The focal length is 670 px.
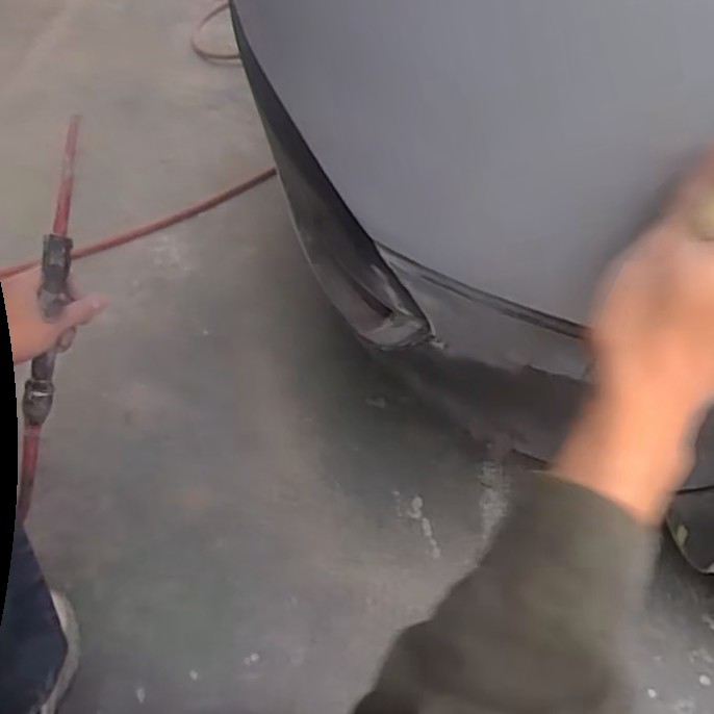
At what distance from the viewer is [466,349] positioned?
0.484 metres

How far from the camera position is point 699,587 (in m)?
0.902

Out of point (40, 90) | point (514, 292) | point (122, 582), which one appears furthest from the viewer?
point (40, 90)

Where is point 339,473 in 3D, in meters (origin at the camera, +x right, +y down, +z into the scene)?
(-0.026, 0.175, 1.013)

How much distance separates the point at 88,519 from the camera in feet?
3.113

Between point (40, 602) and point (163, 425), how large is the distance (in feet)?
1.284

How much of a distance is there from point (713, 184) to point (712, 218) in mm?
14

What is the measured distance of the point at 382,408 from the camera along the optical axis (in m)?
1.075

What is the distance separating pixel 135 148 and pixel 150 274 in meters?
0.415

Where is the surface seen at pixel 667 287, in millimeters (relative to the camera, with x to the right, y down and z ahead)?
(133, -30, 288)

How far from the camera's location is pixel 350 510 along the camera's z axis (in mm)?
979

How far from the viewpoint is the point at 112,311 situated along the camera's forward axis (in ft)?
3.832

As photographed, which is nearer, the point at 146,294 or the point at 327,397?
the point at 327,397

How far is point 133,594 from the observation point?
891mm

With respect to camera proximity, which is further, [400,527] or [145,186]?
[145,186]

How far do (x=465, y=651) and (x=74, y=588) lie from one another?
0.750 meters

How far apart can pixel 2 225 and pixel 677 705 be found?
1429 mm

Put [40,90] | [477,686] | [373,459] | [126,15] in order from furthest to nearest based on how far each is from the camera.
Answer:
[126,15]
[40,90]
[373,459]
[477,686]

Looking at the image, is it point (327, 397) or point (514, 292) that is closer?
point (514, 292)

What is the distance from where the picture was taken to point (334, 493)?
39.18 inches

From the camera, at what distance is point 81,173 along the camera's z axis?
1444 mm

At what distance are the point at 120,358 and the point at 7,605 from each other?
52.7 cm

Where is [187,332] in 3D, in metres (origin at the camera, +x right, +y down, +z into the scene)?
(-0.295, -0.043, 1.169)
